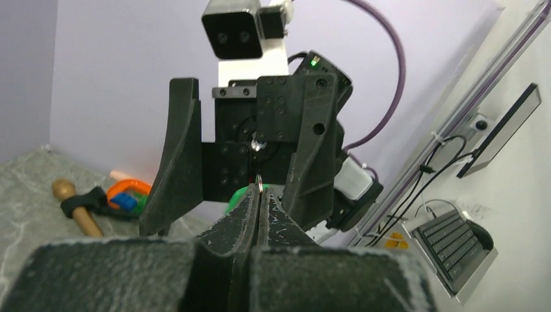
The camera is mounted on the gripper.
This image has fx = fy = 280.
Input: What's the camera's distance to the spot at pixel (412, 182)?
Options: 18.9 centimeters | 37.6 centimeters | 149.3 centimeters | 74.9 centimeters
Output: 74.9 centimeters
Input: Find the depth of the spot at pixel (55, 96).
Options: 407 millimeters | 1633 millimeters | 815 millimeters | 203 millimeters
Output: 815 millimeters
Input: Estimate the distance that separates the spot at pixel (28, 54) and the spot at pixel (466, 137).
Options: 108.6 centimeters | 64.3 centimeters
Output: 108.6 centimeters
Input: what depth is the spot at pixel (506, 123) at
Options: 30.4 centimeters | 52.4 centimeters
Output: 52.4 centimeters
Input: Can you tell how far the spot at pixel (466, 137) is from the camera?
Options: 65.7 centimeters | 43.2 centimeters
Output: 65.7 centimeters
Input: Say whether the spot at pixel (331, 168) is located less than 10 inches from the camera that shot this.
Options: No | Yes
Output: Yes
